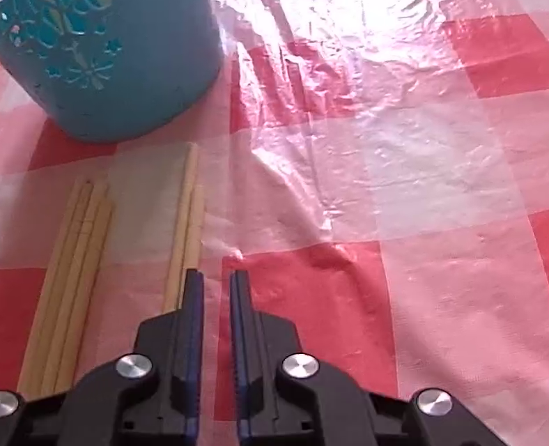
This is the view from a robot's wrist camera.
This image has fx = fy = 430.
Prompt: Which object has the greater depth, the spot at x=380, y=12 or the spot at x=131, y=344? Answer in a sentence.
Response: Between the spot at x=380, y=12 and the spot at x=131, y=344, the one lying at greater depth is the spot at x=380, y=12.

Prompt: What's the depth to the spot at x=350, y=195? Answer in a sentence.
Response: In this image, the depth of the spot at x=350, y=195 is roughly 15.2 cm.

Prompt: Are the camera and the spot at x=130, y=390 separated by more than 3 cm? (yes/no)
Response: yes

Prompt: How far is the spot at x=365, y=105 from the spot at x=380, y=12? Answer in a sentence.
Response: Measured in 3D, the distance from the spot at x=365, y=105 to the spot at x=380, y=12 is 7.0 cm.

